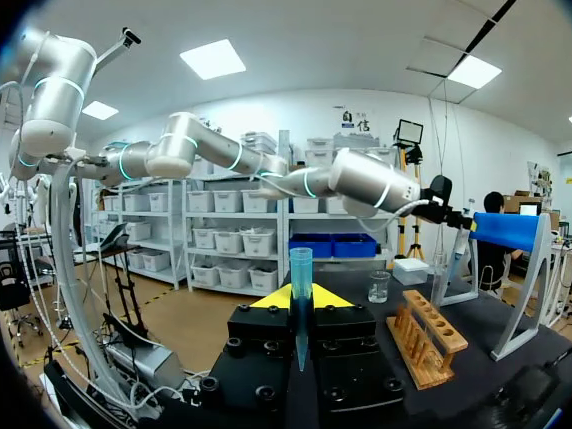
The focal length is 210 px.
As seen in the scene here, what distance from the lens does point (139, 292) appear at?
2027 millimetres

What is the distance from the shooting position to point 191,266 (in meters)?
2.263

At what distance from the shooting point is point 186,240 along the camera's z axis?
2.321 m

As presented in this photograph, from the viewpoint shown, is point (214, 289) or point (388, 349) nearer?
point (388, 349)

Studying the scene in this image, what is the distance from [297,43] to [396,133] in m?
1.330

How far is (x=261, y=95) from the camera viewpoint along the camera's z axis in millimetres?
2622

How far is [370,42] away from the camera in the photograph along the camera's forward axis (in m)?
1.428

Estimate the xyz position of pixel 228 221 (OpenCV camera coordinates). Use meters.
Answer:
(-0.738, 0.090, 2.639)

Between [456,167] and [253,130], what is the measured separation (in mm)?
2873

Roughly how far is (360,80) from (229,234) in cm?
243.0

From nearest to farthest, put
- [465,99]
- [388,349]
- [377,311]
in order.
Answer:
[388,349]
[377,311]
[465,99]

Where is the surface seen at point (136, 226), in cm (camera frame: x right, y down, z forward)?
(-214.9, 18.3, 246.7)

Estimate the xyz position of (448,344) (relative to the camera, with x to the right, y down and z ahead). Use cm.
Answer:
(22.7, 19.2, 19.1)

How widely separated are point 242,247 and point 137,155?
172.1cm

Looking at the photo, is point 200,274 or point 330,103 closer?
point 200,274

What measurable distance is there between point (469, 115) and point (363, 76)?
1.895 m

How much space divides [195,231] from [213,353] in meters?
1.456

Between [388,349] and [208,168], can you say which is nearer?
[388,349]

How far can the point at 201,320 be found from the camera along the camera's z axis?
1664mm

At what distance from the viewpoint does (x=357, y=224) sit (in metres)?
2.454

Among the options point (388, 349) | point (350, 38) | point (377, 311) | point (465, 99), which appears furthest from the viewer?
point (465, 99)

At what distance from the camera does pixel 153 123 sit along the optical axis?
117.58 inches

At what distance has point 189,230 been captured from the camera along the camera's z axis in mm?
2610
